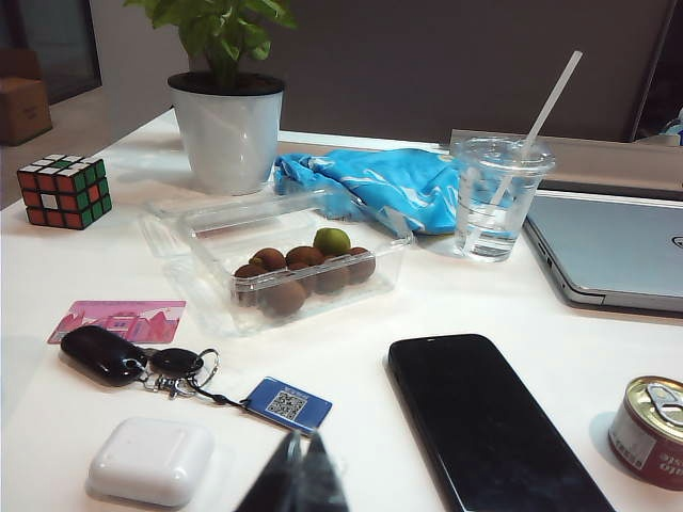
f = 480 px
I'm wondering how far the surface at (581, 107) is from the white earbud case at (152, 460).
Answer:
758 millimetres.
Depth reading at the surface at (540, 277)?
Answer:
468 millimetres.
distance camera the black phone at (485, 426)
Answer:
287 millimetres.
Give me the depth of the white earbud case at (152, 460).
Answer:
238 millimetres.
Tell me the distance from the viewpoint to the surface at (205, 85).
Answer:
552 millimetres.
